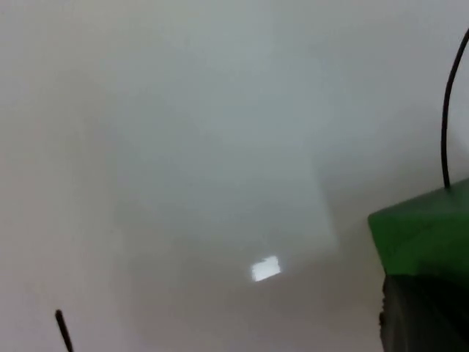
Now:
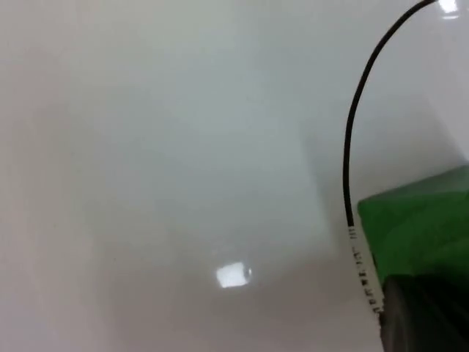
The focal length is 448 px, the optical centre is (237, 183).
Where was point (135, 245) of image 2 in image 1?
[253, 209]
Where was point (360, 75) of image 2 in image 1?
[455, 55]
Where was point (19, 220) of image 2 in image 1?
[156, 184]
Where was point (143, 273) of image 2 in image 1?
[260, 235]
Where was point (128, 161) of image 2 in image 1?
[246, 134]
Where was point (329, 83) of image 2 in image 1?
[426, 63]
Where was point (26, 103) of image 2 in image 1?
[160, 81]
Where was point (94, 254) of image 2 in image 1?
[219, 216]
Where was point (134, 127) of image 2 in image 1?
[250, 102]
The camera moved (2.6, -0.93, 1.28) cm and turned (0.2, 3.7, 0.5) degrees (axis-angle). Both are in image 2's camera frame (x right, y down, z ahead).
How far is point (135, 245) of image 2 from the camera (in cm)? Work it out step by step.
In image 1: (253, 209)
Lens distortion: small
With the camera's turn undone = (253, 209) rotated by (-0.2, -3.7, -0.5) degrees = (224, 211)
Parallax in x = 224 - 135 = 89 px
Pixels from centre = 224 - 237 = -13 px
Depth = (focal length * move right - pixels from centre * move ahead) / parallax = (448 * 2.6 - (-13) * 1.28) / 89 = (1164.8 - (-16.64)) / 89 = 1181.44 / 89 = 13.3 cm
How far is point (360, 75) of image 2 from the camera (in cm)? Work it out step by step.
In image 1: (455, 55)
Lens distortion: small
With the camera's turn undone = (455, 55) rotated by (-0.2, -3.7, -0.5) degrees = (419, 59)
Parallax in x = 419 - 360 = 59 px
Pixels from centre = 419 - 237 = 182 px
Depth = (focal length * move right - pixels from centre * move ahead) / parallax = (448 * 2.6 - 182 * 1.28) / 59 = (1164.8 - 232.96) / 59 = 931.84 / 59 = 15.8 cm
